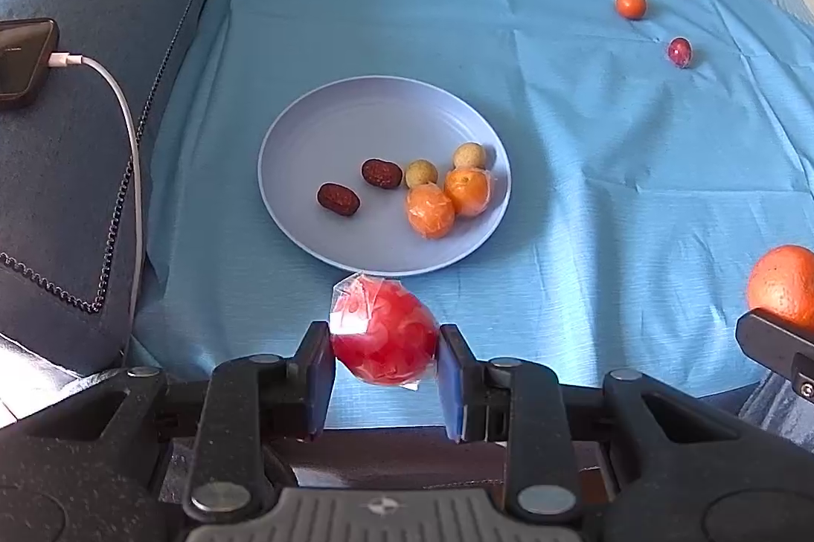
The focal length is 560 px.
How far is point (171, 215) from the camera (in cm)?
39.8
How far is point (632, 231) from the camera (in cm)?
43.5
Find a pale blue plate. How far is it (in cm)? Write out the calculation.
Position in the image: (347, 123)
Edges: (258, 160), (509, 191)
Span in the image = √((509 - 258)² + (191 - 160)²) = 253 px
True span ≈ 19.9 cm
Depth = focal length × true span / span in the image = 560 × 19.9 / 253 = 44.0 cm
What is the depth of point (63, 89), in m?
0.31
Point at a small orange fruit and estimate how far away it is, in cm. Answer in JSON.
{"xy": [789, 284], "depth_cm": 14.9}
